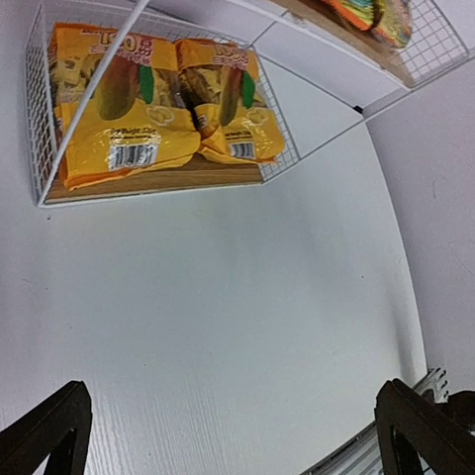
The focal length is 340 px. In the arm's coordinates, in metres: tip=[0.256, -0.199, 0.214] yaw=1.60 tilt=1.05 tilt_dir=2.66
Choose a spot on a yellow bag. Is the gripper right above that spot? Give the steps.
Yellow bag: pixel (219, 73)
Spot straight below the gripper: (67, 373)
Gap right in the picture ≈ 0.079 m
Gap up in the picture ≈ 0.314 m
Picture right, in the arm's axes = (cos(yaw), sin(yaw)) = (cos(1.60), sin(1.60)) = (-0.029, 1.000)
Picture up, in the arm's axes = (-sin(yaw), cos(yaw)) = (-1.000, -0.029)
Move = gap right × picture right + gap up × picture up = 0.079 × (-0.029, 1.000) + 0.314 × (-1.000, -0.029) = (-0.316, 0.070) m
Target = tip + move = (0.256, -0.199) + (-0.316, 0.070) = (-0.060, -0.129) m
Length of the move = √((-0.316)² + 0.070²) = 0.324 m
Lined up (within 0.02 m)? 0.324 ≥ 0.02, so no
